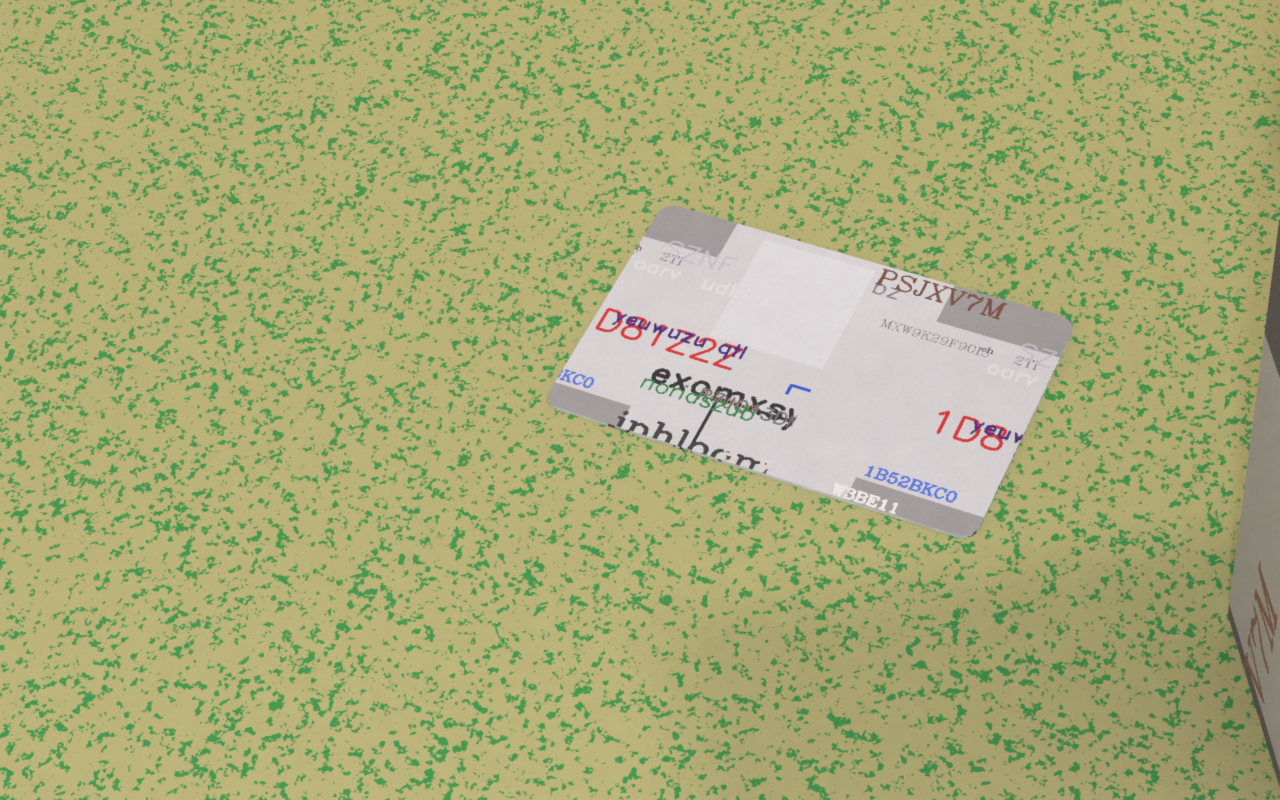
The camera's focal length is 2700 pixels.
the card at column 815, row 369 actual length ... 3.4 inches
